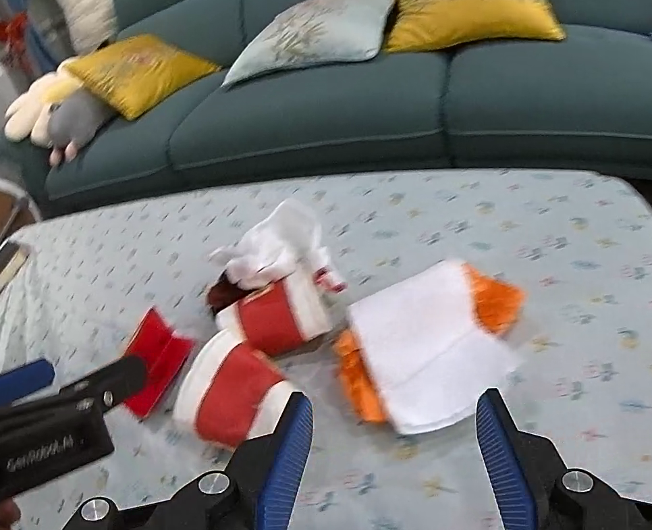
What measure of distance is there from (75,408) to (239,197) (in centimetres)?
45.4

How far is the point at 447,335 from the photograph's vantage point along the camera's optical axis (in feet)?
0.96

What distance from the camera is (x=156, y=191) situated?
3.693 ft

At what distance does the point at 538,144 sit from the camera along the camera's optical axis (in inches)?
28.61

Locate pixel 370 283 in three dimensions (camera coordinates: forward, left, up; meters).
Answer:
(0.374, -0.039, -0.017)

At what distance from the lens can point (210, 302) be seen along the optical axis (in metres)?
0.37

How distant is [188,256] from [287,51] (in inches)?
27.52

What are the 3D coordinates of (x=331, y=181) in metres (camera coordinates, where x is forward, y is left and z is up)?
(0.512, -0.006, 0.103)

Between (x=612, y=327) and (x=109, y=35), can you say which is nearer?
(x=612, y=327)

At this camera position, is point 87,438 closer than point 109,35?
Yes

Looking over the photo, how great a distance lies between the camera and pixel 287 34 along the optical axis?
0.96 meters

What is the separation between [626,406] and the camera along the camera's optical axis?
221 mm

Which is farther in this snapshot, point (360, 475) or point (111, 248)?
point (111, 248)

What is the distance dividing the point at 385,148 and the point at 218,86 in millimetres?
641

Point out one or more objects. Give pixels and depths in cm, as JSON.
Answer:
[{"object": "sofa", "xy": [459, 68], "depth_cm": 80.5}]

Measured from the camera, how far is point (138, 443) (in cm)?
32.5

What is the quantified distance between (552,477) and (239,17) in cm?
159.0

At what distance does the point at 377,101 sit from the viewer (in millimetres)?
820
